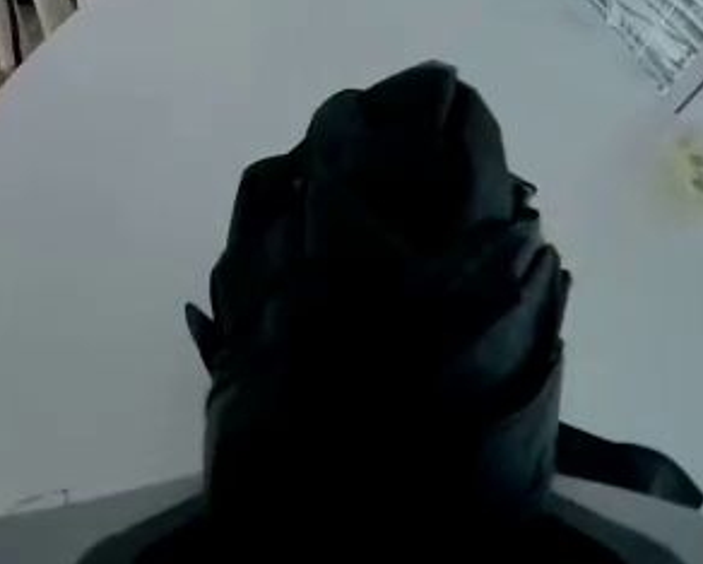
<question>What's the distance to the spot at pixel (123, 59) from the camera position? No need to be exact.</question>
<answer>around 262 mm</answer>
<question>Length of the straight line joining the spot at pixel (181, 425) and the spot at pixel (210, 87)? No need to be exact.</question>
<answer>around 238 mm</answer>
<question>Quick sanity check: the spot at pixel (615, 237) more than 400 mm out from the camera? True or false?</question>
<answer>false</answer>
